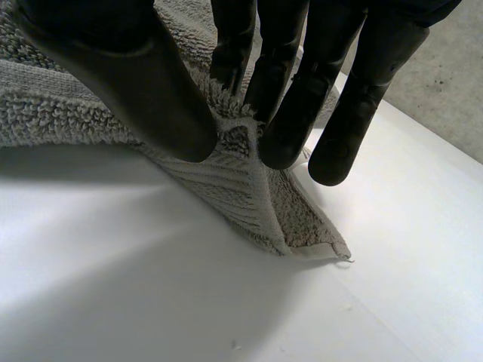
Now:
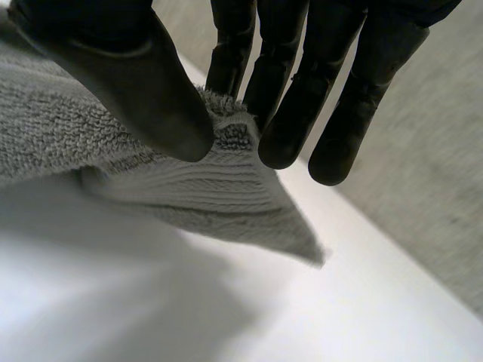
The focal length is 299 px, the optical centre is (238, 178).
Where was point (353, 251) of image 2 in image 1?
[453, 172]
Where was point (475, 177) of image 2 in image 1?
out of view
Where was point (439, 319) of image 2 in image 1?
out of view
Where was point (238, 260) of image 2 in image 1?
hidden
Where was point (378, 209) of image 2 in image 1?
[468, 134]
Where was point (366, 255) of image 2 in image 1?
[466, 177]
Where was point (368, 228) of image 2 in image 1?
[458, 154]
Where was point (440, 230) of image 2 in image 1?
out of view
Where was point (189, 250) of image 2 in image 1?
hidden
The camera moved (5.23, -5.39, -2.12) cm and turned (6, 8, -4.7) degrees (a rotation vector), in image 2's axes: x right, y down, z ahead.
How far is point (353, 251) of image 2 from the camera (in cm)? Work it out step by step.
Match in image 1: (453, 172)
Lens distortion: small
Corrected for the turn = (453, 172) rotated by (-6, -8, 4.7) degrees = (395, 217)
Disparity in x = 395 − 353 = 42 px
Pixels from centre = 395 − 238 = 157 px
Depth = (focal length × move right − pixels from centre × move ahead) / disparity = (299 × 5.23 − 157 × (-2.12)) / 42 = (1563.77 − (-332.84)) / 42 = 1896.61 / 42 = 45.2 cm
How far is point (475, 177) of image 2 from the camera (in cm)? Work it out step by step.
Match in image 1: out of view, so can't triangulate
Estimated depth ≈ 52.1 cm
